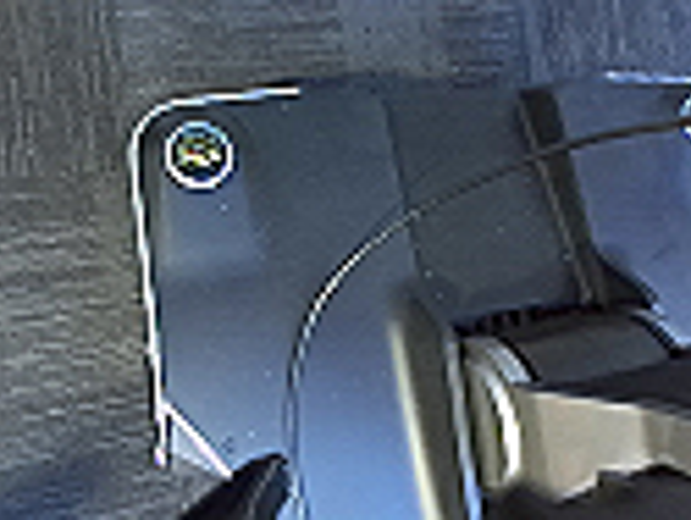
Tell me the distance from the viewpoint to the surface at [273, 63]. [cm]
71.9 cm
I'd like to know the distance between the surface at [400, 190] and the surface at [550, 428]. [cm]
23.8 cm
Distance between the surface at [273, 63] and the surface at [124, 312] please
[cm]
40.3 cm
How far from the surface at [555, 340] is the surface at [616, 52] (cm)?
74.1 cm
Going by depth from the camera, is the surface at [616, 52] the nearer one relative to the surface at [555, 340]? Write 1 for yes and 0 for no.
0
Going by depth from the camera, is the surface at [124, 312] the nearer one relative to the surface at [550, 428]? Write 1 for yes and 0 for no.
0
